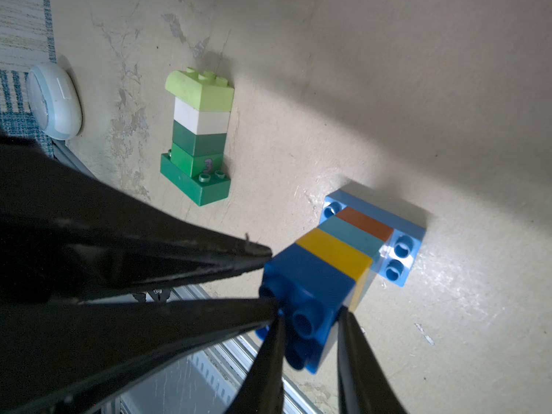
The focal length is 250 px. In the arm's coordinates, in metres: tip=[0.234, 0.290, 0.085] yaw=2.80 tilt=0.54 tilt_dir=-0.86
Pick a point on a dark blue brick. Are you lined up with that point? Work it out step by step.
Dark blue brick: at (308, 278)
Where the gripper would land: (314, 332)
Error right in the picture ≈ -0.003 m
Error up in the picture ≈ 0.020 m
Picture right, in the arm's axes = (cos(yaw), sin(yaw)) = (cos(2.80), sin(2.80)) = (-0.942, 0.335)
Picture up, in the arm's axes = (-sin(yaw), cos(yaw)) = (-0.335, -0.942)
Move = error right × picture right + error up × picture up = -0.003 × (-0.942, 0.335) + 0.020 × (-0.335, -0.942) = (-0.004, -0.020) m
New position = tip + move = (0.234, 0.290) + (-0.004, -0.020) = (0.230, 0.270) m
Length of the move = √((-0.004)² + (-0.020)²) = 0.02040 m
Lined up (within 0.02 m)? 0.02040 ≥ 0.02, so no
